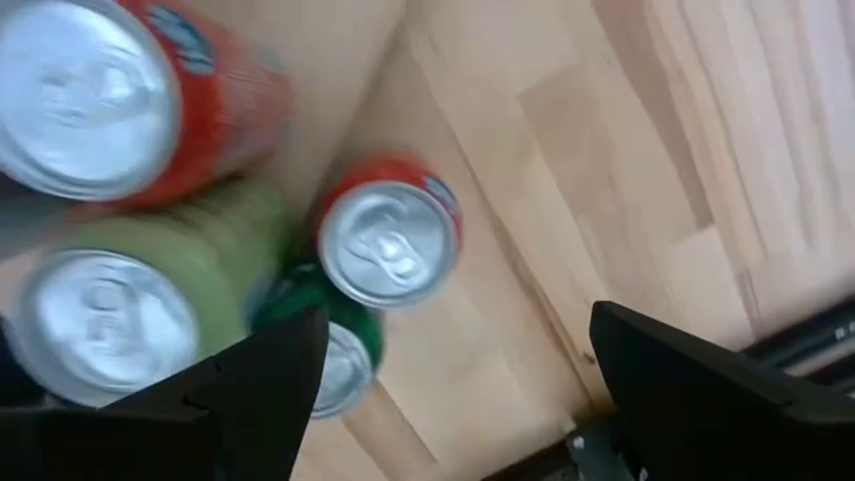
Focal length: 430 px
Prompt: Viewed from the camera, which direction does the light-green can at x=108, y=321 move if it trades places with the small red can at x=388, y=241: left or right?
Response: right

Prompt: Suppose a radar at the camera lens pinged once. Would the echo off the light-green can at x=108, y=321 arrive after the echo off the dark-green can at x=339, y=364?
Response: no

Prompt: Shove the light-green can at x=108, y=321 away from the small red can at x=388, y=241: does it go right or left in this picture?
Response: left

Prompt: Which side of the gripper, from the camera's view, would a correct description put the dark-green can at x=339, y=364 on, left or right?
Response: left

